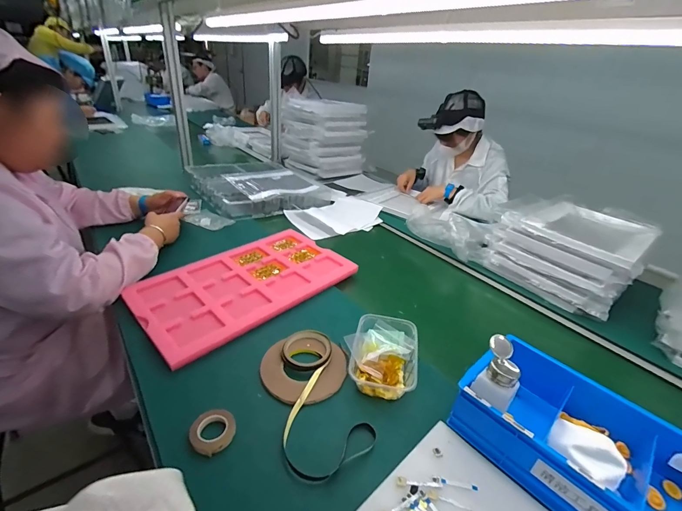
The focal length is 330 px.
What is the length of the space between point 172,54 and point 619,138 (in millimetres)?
1787

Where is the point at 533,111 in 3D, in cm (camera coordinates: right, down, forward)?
(88.9, -66.7, 154.0)

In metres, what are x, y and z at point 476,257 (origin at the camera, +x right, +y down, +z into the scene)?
(0.402, 0.007, 0.984)

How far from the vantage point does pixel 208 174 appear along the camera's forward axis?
149.2 centimetres

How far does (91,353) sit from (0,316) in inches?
8.16

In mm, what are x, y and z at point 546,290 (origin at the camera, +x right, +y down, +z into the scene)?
(521, 88, 843)

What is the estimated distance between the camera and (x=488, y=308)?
936 millimetres

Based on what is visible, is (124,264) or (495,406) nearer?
(495,406)

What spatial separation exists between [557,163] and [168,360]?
5.635 feet

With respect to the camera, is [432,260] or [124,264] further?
[432,260]

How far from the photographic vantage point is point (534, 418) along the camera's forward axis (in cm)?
55.6

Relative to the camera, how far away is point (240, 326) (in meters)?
0.69

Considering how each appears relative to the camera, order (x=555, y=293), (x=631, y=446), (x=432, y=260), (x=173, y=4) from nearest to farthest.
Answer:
(x=631, y=446) → (x=555, y=293) → (x=432, y=260) → (x=173, y=4)

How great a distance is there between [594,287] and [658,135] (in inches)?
34.16

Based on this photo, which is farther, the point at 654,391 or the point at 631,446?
the point at 654,391

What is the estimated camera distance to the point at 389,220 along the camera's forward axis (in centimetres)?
120.5

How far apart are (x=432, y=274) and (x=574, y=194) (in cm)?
94.6

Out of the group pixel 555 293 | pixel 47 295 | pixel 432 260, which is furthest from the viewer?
pixel 432 260

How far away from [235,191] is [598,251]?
4.037ft

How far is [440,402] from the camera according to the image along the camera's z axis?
557 millimetres

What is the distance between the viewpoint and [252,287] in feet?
2.64

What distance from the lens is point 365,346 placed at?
643 millimetres

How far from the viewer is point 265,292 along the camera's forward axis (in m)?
0.79
